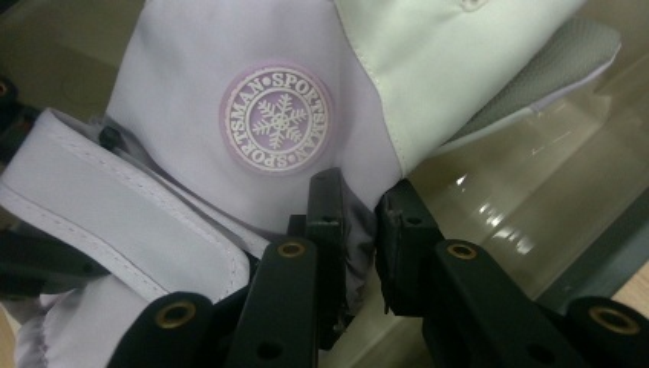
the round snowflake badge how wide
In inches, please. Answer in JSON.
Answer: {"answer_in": 1.1}
